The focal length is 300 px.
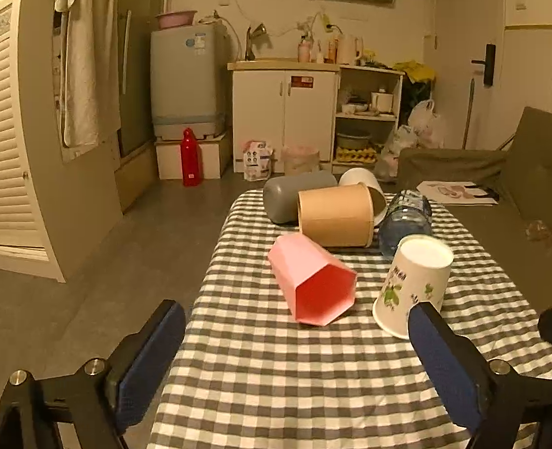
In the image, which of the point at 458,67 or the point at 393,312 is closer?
the point at 393,312

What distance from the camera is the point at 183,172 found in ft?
6.454

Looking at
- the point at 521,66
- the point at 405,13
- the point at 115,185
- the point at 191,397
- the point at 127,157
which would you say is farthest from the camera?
the point at 405,13

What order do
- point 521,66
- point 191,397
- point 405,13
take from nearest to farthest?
point 191,397
point 521,66
point 405,13

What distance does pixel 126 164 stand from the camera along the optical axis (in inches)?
65.27

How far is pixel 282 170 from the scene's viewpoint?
7.064 ft

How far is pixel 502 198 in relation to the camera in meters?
1.049

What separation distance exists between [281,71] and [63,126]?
140.6cm

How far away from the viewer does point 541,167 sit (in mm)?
833

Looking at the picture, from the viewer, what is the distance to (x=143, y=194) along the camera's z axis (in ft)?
6.142

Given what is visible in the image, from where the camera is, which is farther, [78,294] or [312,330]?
[78,294]

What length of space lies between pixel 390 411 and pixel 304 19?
2.514 metres

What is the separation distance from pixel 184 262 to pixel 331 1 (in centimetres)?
218.9

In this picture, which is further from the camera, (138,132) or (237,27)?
(237,27)

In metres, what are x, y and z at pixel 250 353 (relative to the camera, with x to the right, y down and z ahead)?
(-0.023, 0.112, 0.247)

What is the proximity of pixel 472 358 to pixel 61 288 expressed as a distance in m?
1.372

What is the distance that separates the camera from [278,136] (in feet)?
6.738

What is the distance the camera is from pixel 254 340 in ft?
0.859

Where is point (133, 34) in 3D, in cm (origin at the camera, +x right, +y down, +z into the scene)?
(-91.1, -116.6, 146.2)

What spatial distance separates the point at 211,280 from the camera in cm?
33.6

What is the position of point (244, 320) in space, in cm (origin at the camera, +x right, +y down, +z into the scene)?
(-3.1, 9.3, 28.3)

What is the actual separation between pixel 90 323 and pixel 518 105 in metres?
2.081

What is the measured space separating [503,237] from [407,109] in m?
1.548
